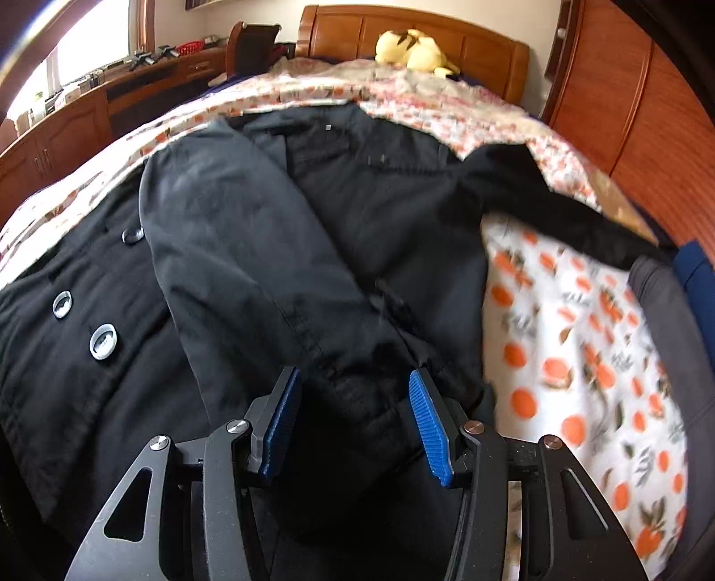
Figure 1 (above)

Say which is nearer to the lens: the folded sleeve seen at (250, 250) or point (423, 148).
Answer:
the folded sleeve seen at (250, 250)
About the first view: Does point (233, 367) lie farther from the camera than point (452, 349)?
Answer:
no
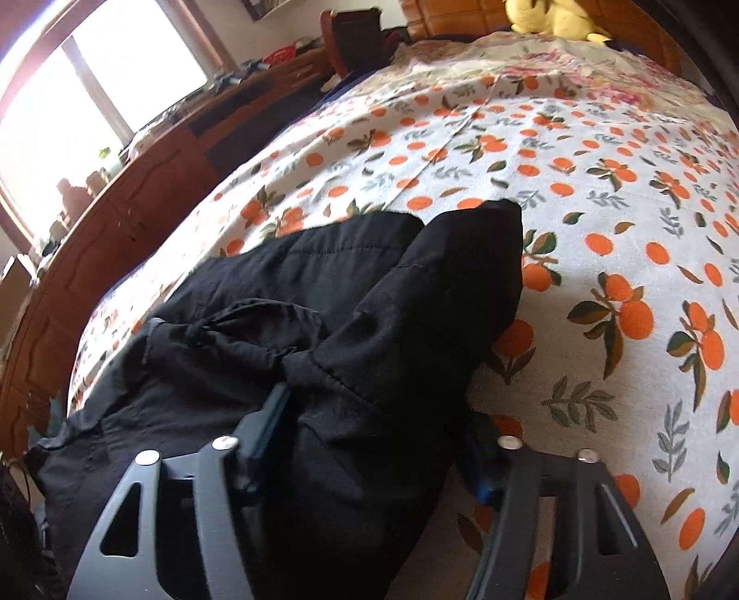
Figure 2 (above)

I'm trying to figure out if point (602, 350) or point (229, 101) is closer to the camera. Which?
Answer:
point (602, 350)
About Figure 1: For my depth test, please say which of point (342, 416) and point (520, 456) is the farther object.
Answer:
point (342, 416)
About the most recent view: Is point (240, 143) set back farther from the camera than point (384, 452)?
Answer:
yes
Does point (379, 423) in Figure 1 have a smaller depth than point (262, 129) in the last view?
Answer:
yes
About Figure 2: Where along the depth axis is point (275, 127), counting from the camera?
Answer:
101.9 centimetres
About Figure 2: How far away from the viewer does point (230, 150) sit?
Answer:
90.0 centimetres
